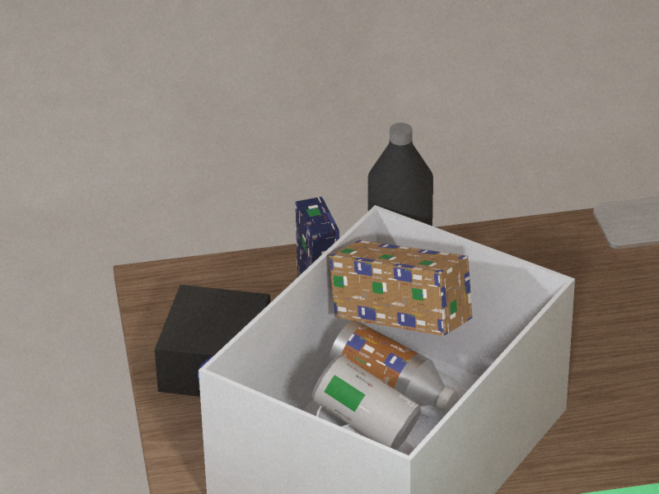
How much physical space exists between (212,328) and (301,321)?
0.166 m

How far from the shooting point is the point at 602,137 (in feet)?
14.800

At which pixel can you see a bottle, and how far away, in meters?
(394,365), 2.748 meters

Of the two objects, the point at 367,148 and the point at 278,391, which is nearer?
the point at 278,391

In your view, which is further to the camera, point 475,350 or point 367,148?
point 367,148

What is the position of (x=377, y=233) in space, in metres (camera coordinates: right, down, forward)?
(0.064, -0.018, 2.925)

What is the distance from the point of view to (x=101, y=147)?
4509 mm

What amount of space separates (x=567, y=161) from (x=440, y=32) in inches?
22.04

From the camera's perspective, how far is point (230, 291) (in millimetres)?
2996

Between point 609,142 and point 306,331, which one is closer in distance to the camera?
point 306,331

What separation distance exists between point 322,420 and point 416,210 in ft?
1.483

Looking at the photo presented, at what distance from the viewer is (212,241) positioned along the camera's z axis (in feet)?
13.932

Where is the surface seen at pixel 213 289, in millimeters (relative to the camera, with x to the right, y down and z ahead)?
(-159, 58, 3001)

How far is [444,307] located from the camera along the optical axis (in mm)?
2720

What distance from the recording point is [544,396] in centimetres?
281.9

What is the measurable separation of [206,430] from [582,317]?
637 mm

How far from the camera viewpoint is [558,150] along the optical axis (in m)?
4.478

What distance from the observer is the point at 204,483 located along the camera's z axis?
280.3cm
